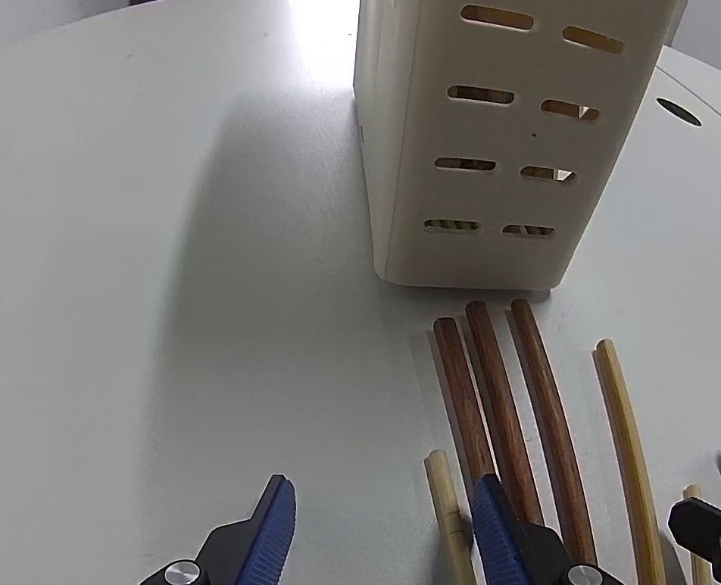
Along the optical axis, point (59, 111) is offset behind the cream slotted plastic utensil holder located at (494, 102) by 17.4 cm.
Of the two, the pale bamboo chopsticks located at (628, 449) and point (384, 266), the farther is point (384, 266).
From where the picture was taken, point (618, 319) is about 16.4 cm away.
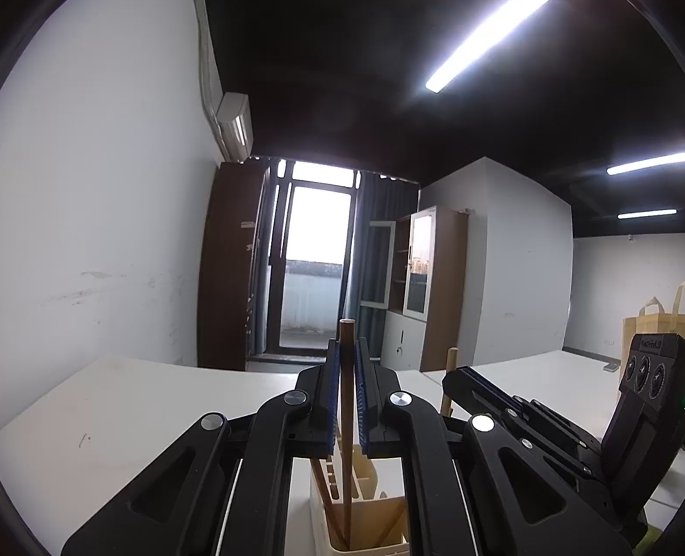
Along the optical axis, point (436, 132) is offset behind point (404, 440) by 236.9 cm.
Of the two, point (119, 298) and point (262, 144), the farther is point (262, 144).
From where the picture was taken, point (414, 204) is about 328.7 cm away.
